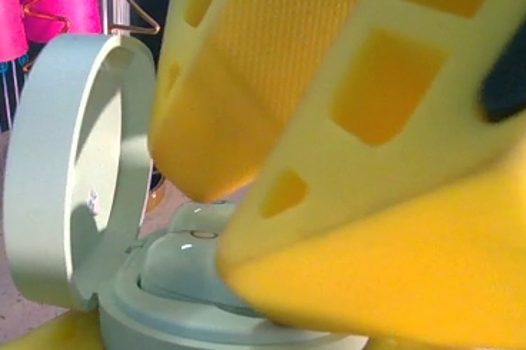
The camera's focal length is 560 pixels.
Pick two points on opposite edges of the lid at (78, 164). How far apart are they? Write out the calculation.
Real size ≈ 3.7 cm
Edges: (57, 304), (98, 36)
Size in the image = √((98 - 57)² + (304 - 36)²) = 271 px
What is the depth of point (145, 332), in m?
0.07
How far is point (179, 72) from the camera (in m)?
0.09
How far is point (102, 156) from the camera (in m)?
0.10
